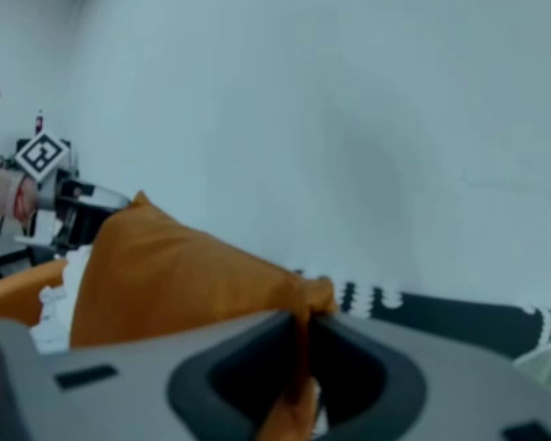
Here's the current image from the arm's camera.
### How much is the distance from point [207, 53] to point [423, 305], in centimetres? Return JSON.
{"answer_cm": 92.6}

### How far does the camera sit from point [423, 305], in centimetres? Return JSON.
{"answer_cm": 37.5}

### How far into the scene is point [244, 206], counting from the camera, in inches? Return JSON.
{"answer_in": 22.4}

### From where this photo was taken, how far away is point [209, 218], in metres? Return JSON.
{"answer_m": 0.633}

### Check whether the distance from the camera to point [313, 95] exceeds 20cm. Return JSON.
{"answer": true}

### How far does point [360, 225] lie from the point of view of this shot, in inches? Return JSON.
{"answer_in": 17.5}

